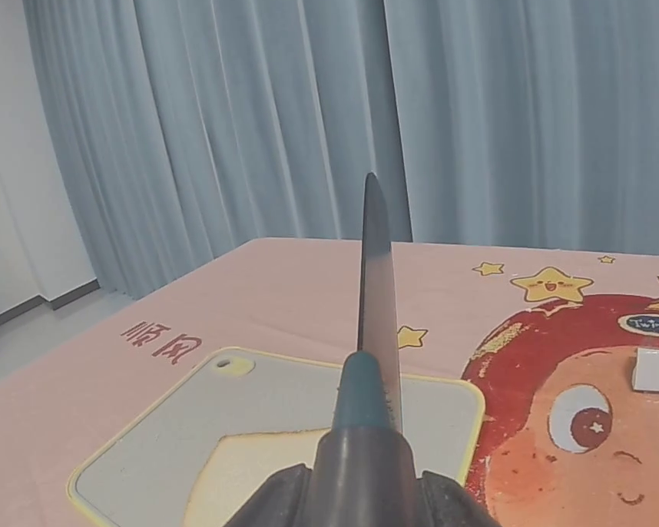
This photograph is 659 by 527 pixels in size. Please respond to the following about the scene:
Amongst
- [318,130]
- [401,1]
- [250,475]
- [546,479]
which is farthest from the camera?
[318,130]

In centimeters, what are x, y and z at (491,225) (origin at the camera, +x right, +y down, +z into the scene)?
(40.5, -9.7, 94.6)

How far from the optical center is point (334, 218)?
4.165 ft

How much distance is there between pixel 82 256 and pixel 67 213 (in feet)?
1.258

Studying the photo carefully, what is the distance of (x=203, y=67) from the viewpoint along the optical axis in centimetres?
140.6

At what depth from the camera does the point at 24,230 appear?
2850 millimetres

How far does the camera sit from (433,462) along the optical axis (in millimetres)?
211

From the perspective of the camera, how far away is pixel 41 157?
9.251ft

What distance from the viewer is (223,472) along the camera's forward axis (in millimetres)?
222

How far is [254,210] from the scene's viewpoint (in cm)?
152.1

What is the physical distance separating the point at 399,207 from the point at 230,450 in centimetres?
94.0

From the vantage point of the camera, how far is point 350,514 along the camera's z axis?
62 mm

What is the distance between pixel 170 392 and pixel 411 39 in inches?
36.10

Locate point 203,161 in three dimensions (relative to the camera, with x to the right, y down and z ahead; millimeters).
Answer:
(-531, -424, 1620)

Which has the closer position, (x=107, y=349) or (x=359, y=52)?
(x=107, y=349)

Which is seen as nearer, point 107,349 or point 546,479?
point 546,479

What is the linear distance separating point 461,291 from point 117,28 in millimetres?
2093

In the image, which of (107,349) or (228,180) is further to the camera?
(228,180)

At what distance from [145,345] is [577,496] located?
43.2cm

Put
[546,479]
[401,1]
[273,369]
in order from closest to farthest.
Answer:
[546,479]
[273,369]
[401,1]

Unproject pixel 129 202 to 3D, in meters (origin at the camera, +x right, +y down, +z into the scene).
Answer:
(-1.170, -0.356, 2.206)

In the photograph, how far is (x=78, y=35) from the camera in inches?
77.01

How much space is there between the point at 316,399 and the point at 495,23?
0.892 meters
